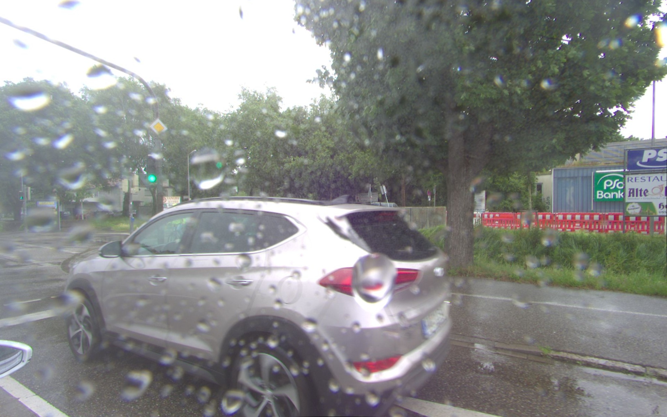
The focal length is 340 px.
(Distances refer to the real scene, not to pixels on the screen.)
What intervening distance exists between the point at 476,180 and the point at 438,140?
4.24ft

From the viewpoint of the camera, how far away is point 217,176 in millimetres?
40877

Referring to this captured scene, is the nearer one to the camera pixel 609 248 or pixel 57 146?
pixel 609 248

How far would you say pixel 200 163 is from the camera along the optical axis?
40.5m

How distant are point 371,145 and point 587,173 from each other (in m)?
24.7

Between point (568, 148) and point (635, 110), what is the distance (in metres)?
1.41

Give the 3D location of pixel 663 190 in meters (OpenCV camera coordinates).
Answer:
(11.50, -0.80, 11.89)

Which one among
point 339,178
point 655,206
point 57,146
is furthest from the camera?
point 339,178

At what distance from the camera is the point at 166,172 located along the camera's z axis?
36.3 ft

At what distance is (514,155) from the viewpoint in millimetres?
7058

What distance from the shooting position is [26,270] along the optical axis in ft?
31.6

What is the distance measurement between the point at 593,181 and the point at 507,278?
23760 millimetres

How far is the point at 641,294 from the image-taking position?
19.0 feet

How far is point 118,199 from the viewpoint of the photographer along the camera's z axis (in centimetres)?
7204

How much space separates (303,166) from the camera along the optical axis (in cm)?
4505

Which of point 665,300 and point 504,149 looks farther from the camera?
point 504,149

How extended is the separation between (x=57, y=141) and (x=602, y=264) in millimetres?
44810

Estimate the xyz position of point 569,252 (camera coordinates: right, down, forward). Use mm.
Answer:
(7956, 1234, 11538)

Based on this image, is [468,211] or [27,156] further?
[27,156]

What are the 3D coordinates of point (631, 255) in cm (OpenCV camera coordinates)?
(951, 124, 1091)

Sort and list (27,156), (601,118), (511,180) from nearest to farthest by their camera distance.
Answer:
(601,118) < (511,180) < (27,156)

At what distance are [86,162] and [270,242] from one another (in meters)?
51.7

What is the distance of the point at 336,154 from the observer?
44.0 metres
